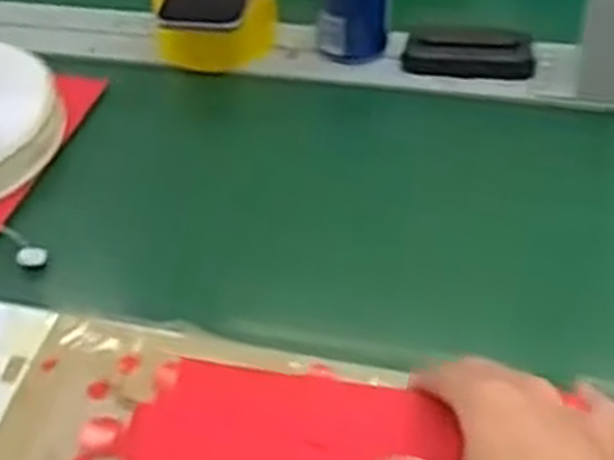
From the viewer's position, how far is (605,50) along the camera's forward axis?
844mm

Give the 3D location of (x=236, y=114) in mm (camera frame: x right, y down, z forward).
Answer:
(-64, -105, 928)

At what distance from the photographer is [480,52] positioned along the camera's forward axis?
0.898 m

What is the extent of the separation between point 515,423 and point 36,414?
317mm

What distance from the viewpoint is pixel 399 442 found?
0.525m

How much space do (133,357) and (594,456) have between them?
0.325 metres

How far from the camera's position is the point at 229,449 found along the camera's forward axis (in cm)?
53.3

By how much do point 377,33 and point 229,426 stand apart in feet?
1.467

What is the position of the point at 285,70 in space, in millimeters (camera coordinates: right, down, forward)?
(-18, -141, 905)

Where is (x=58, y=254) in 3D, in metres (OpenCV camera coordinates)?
(-0.212, 0.022, 0.863)

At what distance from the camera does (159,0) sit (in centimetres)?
88.2

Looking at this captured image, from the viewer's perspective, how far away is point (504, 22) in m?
1.202

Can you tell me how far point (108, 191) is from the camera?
87.5 centimetres

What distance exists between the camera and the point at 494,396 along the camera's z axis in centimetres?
45.7

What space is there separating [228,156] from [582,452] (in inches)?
22.08

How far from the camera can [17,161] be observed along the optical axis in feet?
2.605
